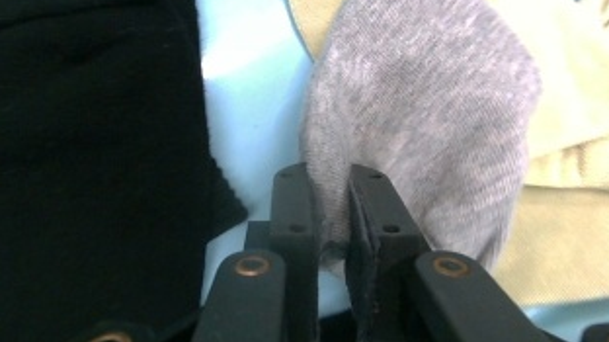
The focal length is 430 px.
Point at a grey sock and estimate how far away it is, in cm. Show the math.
Location: (422, 92)
Endpoints: (310, 80), (527, 119)
Span in pixels = sqrt((527 - 310)**2 + (119 - 80)**2) = 220 px
Physical span ~ 5.2 cm
Distance = focal length * physical span / span in pixels = 430 * 5.2 / 220 = 10.2 cm
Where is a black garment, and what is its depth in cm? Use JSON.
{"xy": [55, 200], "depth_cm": 10.6}
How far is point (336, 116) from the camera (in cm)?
9.9
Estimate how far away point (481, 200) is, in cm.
9.7
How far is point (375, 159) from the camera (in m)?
0.11
